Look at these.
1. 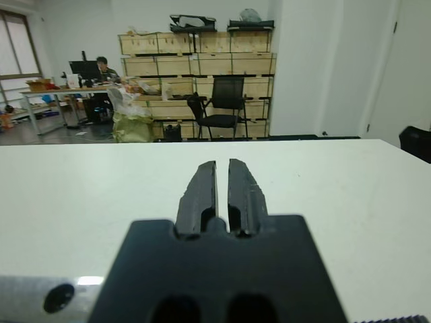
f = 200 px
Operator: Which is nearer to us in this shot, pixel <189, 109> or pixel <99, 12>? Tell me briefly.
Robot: It's pixel <189, 109>.
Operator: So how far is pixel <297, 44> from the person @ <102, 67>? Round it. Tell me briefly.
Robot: About 3.0 meters apart.
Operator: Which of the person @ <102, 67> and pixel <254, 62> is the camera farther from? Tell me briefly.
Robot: It's the person @ <102, 67>.
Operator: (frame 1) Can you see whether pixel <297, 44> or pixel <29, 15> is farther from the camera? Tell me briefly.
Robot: The more distant is pixel <29, 15>.
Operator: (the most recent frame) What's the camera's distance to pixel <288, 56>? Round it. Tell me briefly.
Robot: I'd estimate 2.2 meters.
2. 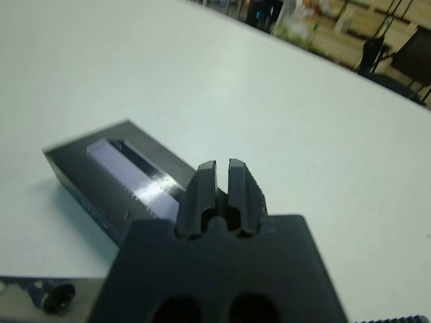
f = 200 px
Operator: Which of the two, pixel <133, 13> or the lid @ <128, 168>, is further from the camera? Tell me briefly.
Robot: Pixel <133, 13> is more distant.
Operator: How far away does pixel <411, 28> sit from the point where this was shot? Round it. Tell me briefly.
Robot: Roughly 1.7 meters from the viewpoint.
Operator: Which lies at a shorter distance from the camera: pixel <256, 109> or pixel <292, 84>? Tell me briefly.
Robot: Pixel <256, 109> is closer.
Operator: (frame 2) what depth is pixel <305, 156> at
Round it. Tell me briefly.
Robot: Depth: 0.2 meters.
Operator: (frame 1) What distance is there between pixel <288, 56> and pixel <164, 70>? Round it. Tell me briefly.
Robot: Close to 1.6 meters.
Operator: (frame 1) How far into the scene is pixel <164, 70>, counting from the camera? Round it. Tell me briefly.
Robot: 2.6 meters from the camera.
